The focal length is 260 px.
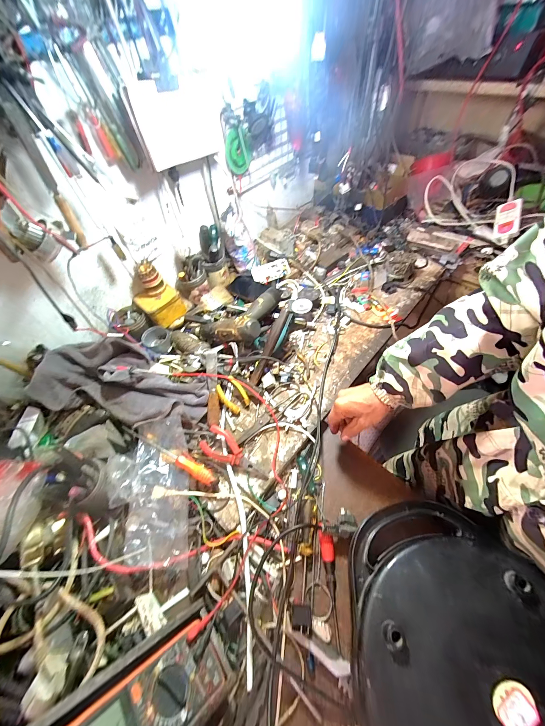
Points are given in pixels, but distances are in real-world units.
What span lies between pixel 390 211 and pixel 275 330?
0.780 m

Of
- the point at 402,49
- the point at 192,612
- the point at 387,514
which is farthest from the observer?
the point at 402,49

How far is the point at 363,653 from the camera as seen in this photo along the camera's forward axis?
1.045ft

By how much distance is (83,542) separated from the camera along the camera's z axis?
1.458ft

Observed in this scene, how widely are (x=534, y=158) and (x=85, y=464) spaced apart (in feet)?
5.095

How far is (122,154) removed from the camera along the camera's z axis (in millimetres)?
525

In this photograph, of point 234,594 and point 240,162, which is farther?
point 240,162

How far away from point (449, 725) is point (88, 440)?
62.0 centimetres

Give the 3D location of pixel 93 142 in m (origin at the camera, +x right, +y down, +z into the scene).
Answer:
(-0.343, -0.422, 0.500)

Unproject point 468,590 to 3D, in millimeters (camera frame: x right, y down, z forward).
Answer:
(258, 300, 345)

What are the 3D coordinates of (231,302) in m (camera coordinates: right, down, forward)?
(-0.123, -0.182, 0.788)

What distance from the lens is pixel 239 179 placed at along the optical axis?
809 mm

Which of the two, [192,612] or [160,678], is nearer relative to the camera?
[160,678]

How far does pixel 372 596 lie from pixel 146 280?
0.770m

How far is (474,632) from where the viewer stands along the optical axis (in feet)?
1.043

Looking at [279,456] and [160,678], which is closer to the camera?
[160,678]

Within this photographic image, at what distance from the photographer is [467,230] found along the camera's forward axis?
3.030 feet

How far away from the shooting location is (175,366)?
0.689 m

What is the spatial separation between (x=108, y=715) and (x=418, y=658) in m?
0.354

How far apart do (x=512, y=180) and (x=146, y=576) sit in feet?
4.902

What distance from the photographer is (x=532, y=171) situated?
88.3 cm

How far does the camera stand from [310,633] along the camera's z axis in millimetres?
391

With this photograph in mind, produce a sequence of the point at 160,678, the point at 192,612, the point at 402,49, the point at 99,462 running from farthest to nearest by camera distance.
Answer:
the point at 402,49 > the point at 99,462 > the point at 192,612 > the point at 160,678
